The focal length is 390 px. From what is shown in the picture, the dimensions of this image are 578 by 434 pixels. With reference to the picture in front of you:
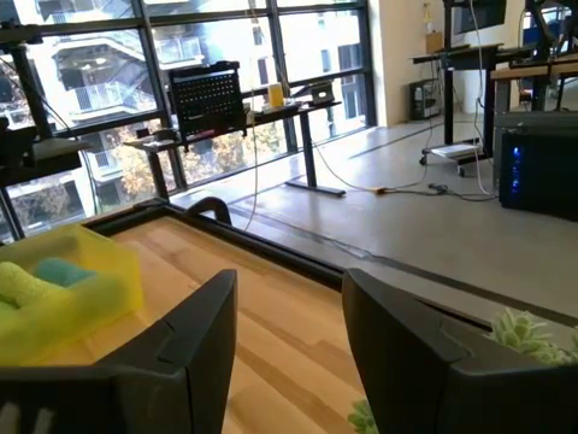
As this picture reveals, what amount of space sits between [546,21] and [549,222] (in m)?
1.215

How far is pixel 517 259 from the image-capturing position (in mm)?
2183

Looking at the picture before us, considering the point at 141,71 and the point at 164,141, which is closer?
the point at 164,141

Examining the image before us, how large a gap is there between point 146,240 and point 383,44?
200.66 inches

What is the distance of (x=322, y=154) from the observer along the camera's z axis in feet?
15.422

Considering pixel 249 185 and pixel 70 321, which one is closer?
pixel 70 321

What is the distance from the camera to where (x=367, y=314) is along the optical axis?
0.089m

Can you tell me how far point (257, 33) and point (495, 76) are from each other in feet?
8.503

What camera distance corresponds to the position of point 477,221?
269.1 cm

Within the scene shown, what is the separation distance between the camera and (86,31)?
313.2cm

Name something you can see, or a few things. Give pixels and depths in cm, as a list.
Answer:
- basket (47, 303): 39.2 cm
- teal towel (64, 274): 48.1 cm
- green roll (23, 286): 44.2 cm

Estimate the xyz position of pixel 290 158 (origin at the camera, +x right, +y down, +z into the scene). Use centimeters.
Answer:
(0.8, -68.9, 465.1)

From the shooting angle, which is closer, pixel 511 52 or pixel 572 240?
pixel 572 240

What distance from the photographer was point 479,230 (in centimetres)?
255.6

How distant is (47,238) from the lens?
1.910ft

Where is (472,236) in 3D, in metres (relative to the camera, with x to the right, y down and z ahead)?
(1.115, 0.122, 2.498)

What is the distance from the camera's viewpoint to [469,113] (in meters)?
4.488

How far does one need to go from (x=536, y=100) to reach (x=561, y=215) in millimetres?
881
